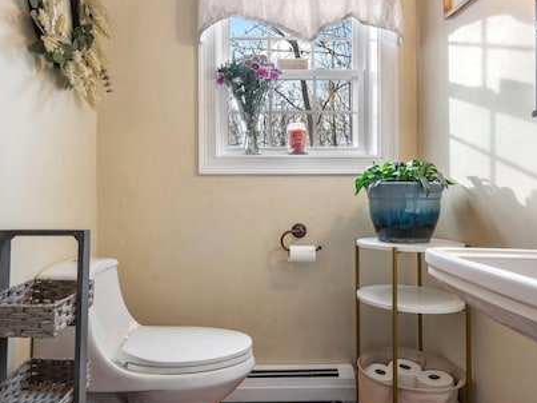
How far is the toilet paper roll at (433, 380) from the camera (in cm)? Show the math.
Edge pixels: (416, 378), (454, 378)
Actual span ≈ 14.0 cm
Span in the image = 454 − 416 = 38 px
Focal length ≈ 410 px
Distance from the camera = focal length × actual span ÷ span in the image = 410 × 14.0 ÷ 38 = 151.1 cm
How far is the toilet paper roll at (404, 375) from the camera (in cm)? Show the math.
Edge pixels: (387, 372), (422, 372)
Actual span ≈ 13.8 cm
Span in the image = 422 − 387 = 35 px
Distance from the camera = focal length × actual span ÷ span in the image = 410 × 13.8 ÷ 35 = 161.7 cm
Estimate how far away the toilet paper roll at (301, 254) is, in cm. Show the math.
Edge pixels: (288, 253), (316, 253)
Actual span ≈ 12.7 cm
Span in the image = 316 − 288 = 28 px
Distance from the camera = focal length × actual span ÷ span in the image = 410 × 12.7 ÷ 28 = 186.0 cm
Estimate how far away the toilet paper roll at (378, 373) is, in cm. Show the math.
Edge pixels: (364, 371), (392, 371)
Actual span ≈ 11.1 cm
Span in the image = 392 − 364 = 28 px
Distance from the camera = focal length × actual span ÷ span in the image = 410 × 11.1 ÷ 28 = 162.5 cm
